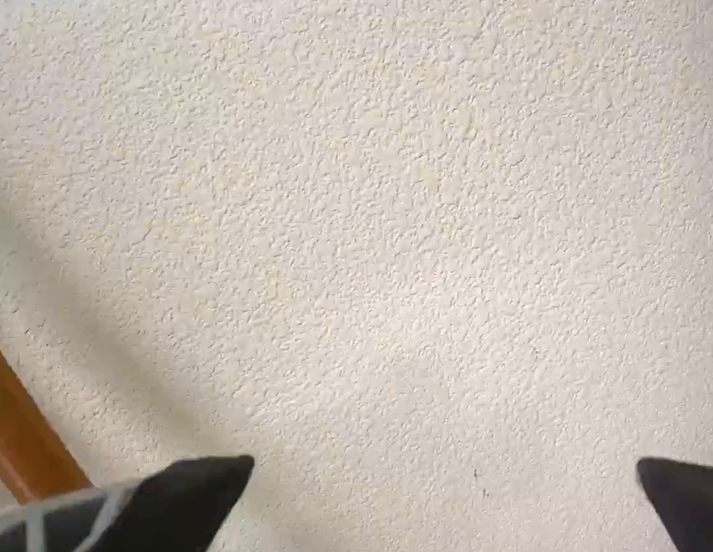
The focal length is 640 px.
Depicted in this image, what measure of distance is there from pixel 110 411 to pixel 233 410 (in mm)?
67

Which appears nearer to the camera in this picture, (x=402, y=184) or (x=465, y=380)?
(x=402, y=184)

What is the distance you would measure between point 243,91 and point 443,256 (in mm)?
133

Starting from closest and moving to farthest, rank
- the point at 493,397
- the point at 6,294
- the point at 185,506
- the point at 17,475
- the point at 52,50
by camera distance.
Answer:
the point at 185,506, the point at 17,475, the point at 52,50, the point at 6,294, the point at 493,397

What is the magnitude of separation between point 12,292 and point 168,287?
0.268 ft

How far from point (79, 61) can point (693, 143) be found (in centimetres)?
32.5

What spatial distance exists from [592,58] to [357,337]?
7.76 inches

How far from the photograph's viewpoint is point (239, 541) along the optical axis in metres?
0.39

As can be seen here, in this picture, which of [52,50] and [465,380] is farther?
[465,380]

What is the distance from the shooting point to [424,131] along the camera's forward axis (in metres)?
0.33

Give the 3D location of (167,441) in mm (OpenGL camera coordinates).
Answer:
(-109, -93, -368)

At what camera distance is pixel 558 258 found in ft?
1.16

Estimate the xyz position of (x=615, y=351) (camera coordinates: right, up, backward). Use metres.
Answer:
(0.156, -0.045, -0.371)

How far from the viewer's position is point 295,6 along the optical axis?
31.0cm

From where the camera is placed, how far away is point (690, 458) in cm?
39.6

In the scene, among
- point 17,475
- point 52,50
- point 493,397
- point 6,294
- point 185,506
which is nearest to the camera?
point 185,506

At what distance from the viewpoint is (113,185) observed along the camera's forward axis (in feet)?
1.08

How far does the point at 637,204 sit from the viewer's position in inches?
13.63

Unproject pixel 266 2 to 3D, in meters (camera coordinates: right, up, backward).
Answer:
(-0.045, 0.131, -0.309)

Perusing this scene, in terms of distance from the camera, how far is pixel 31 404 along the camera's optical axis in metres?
0.29

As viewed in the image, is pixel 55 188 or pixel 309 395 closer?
pixel 55 188

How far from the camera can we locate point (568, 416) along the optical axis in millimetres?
381

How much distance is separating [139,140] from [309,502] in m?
0.23
